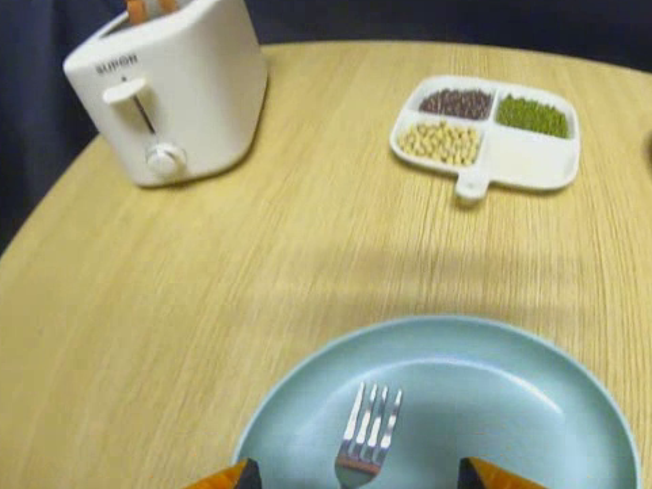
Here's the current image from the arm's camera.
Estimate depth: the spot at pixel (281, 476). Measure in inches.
7.8in.

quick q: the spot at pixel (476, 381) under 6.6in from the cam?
No.

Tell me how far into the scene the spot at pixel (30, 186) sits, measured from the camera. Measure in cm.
78.4cm.

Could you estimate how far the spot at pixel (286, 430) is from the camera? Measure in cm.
21.1cm.

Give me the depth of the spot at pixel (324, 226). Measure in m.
0.331m.

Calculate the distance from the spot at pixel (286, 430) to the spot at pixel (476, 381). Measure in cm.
10.6cm.

